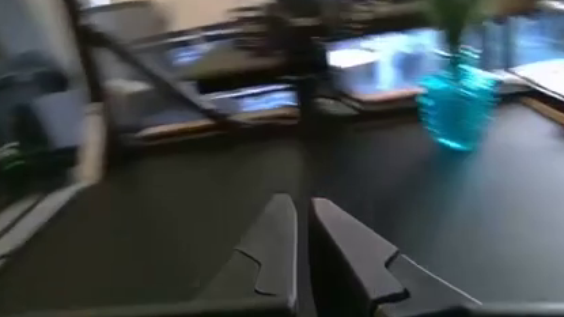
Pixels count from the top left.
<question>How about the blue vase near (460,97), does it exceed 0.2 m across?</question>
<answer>no</answer>
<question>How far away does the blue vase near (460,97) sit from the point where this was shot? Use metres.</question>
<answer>The blue vase near (460,97) has a depth from the camera of 0.576 m.</answer>
